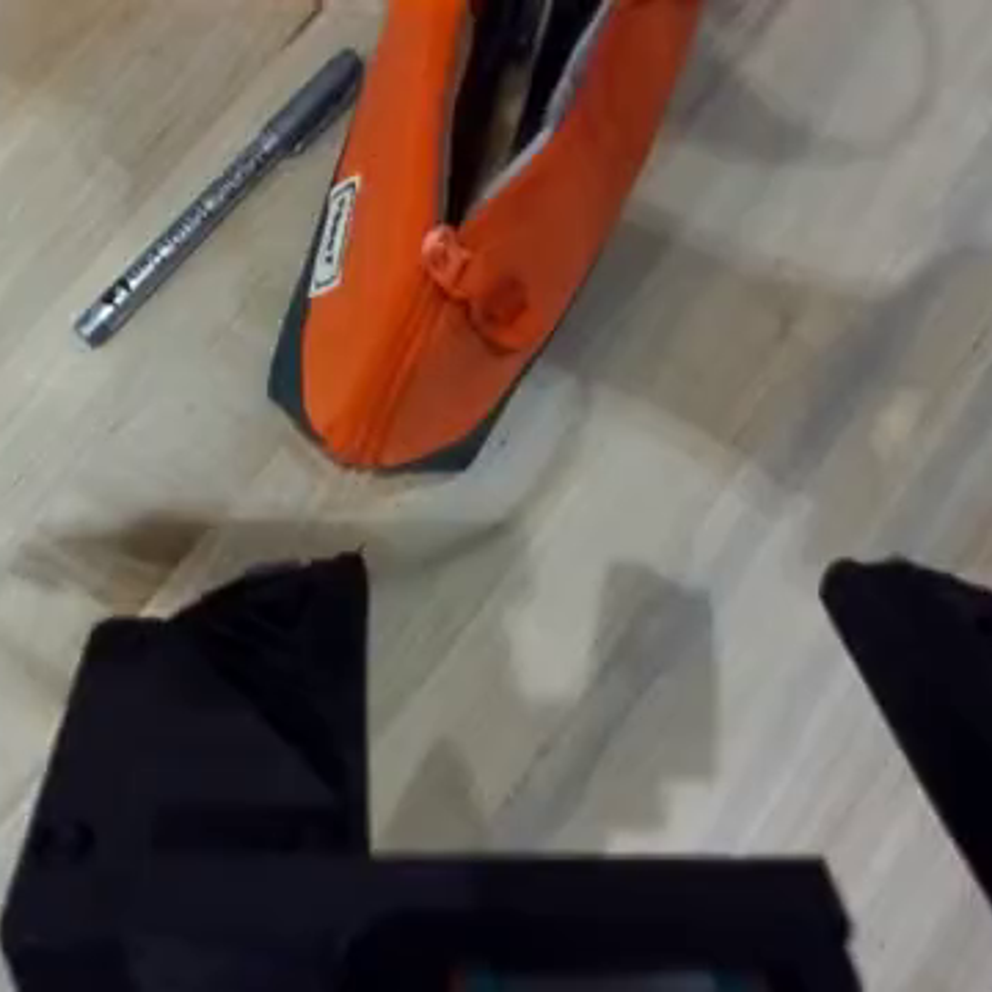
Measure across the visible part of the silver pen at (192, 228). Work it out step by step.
Physical span: about 14.4 cm
Edge pixels: (81, 340), (359, 61)
Apparent span = sqrt((359 - 81)^2 + (340 - 61)^2) = 394 px
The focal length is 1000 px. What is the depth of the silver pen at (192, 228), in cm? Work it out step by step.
Depth = focal length * physical span / apparent span = 1000 * 14.4 / 394 = 36.5 cm
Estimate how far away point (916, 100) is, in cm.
39.3
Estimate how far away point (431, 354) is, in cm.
28.3
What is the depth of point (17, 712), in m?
0.33
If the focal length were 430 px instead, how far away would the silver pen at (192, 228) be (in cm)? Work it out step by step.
Depth = focal length * physical span / apparent span = 430 * 14.4 / 394 = 15.7 cm
